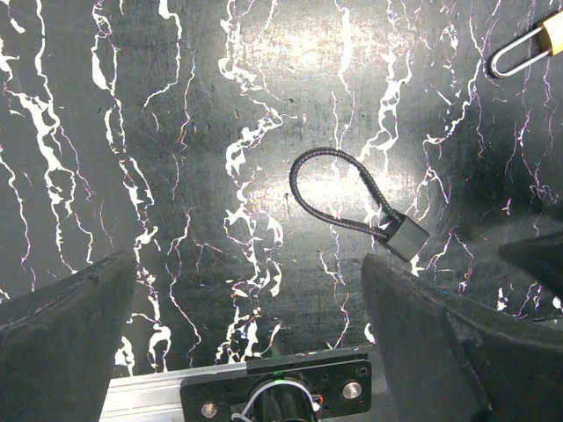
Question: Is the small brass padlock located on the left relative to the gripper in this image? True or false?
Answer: False

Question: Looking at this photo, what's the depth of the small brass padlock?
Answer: About 30.7 cm

